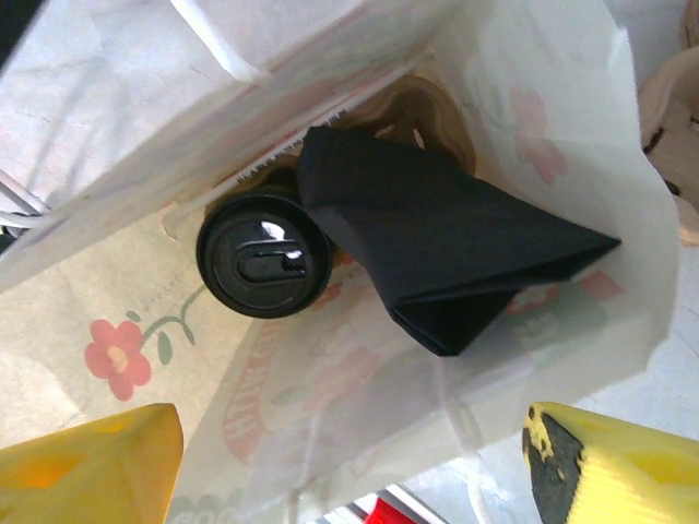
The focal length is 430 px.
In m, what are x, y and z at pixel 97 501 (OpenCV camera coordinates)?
(-0.038, 0.036, 0.065)

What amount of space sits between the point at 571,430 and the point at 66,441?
3.48 inches

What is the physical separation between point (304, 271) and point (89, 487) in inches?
7.86

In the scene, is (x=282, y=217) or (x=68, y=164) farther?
(x=68, y=164)

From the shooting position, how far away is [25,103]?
1.475 feet

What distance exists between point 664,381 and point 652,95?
21.8 cm

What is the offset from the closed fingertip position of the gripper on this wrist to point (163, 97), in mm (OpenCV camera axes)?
(-181, -199, 329)

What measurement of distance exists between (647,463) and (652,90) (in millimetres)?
270

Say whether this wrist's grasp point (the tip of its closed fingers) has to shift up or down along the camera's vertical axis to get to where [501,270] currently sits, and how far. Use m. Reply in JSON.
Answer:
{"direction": "up", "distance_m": 0.033}

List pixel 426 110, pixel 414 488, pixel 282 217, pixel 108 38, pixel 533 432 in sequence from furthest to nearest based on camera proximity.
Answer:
pixel 108 38 > pixel 414 488 > pixel 426 110 > pixel 282 217 > pixel 533 432

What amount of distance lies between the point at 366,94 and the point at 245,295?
160 mm

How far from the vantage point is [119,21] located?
421 mm

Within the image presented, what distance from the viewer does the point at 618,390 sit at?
340 millimetres

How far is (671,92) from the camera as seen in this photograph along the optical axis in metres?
0.257

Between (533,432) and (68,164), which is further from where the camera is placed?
(68,164)

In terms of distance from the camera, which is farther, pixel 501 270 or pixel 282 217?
pixel 282 217

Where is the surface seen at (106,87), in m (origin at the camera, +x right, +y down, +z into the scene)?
(-0.241, -0.178, 0.431)

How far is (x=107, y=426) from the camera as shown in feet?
0.263

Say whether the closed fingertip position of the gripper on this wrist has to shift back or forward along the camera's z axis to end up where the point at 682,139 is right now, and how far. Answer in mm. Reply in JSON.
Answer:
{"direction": "forward", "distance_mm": 195}

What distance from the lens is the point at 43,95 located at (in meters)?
0.445

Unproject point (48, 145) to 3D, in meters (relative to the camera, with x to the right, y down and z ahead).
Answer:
(-0.311, -0.124, 0.446)

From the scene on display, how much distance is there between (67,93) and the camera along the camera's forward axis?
0.439 metres

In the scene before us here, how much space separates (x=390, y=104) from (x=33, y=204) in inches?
15.56

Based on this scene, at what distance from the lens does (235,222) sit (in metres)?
0.251

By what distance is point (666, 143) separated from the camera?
11.42 inches

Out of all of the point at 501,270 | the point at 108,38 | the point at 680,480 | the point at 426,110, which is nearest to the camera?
the point at 680,480

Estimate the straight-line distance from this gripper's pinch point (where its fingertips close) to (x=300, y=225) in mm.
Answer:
171
